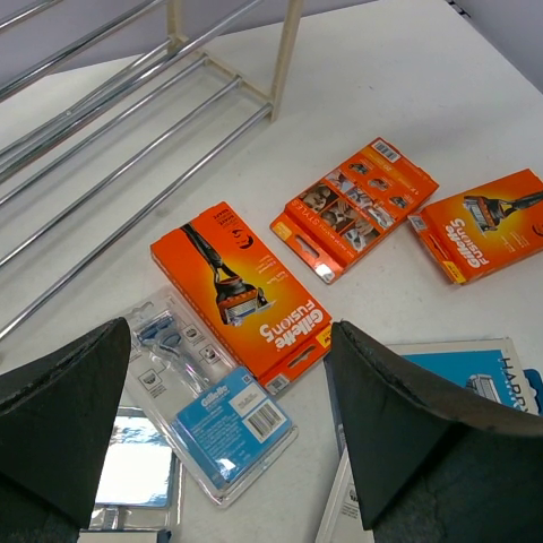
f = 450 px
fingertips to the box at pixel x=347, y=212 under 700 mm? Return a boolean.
true
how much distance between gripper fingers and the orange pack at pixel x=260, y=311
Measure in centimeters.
29.1 cm
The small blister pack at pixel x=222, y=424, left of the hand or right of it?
left
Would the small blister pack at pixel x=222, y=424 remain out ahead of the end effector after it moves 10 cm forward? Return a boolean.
false
